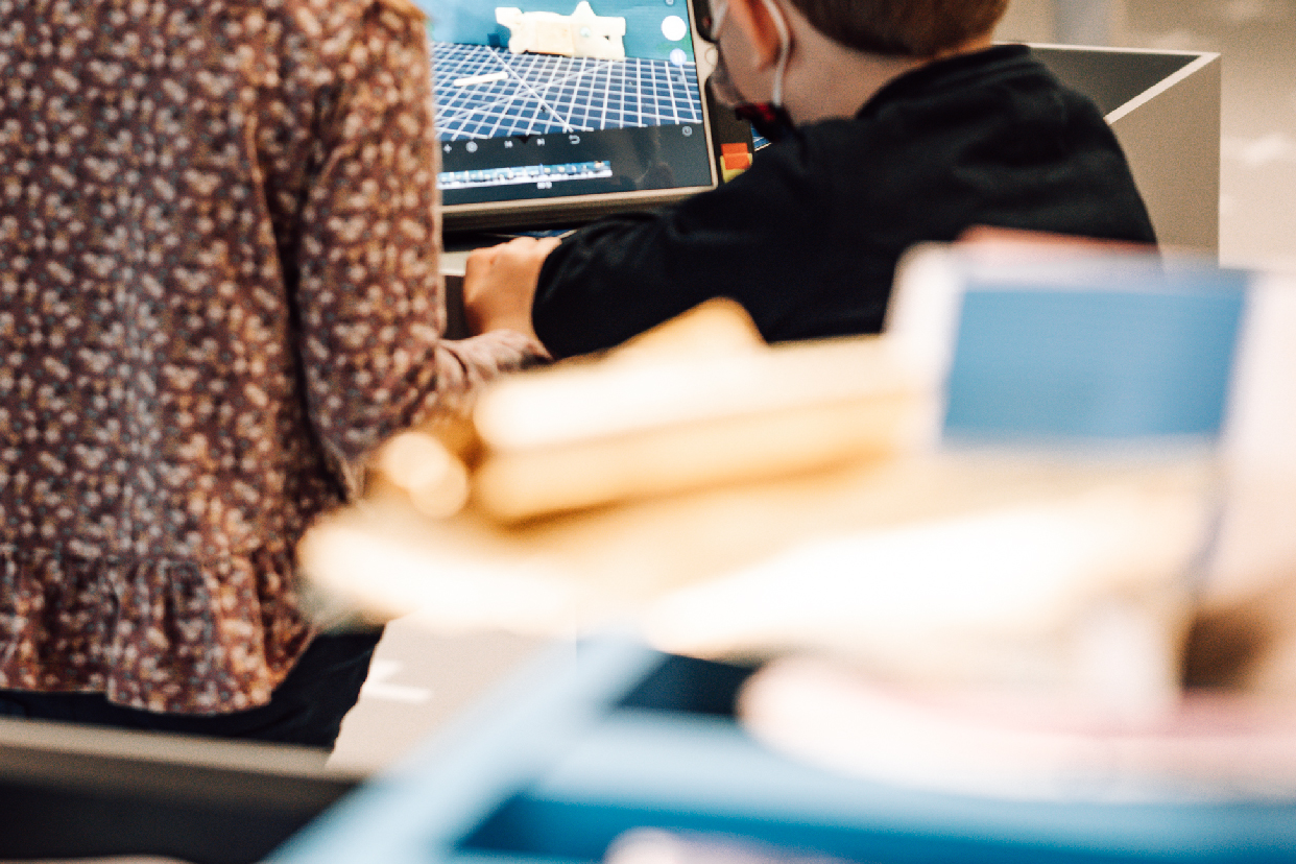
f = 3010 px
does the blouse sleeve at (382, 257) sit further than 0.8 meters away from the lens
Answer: Yes
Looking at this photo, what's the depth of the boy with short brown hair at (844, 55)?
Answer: Maybe 1.55 meters.
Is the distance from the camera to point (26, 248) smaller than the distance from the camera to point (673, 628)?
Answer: No
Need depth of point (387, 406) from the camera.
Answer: Depth: 1.46 meters.
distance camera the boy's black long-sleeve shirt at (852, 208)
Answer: Roughly 1.49 meters.
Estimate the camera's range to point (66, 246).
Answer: Its depth is about 1.45 meters.
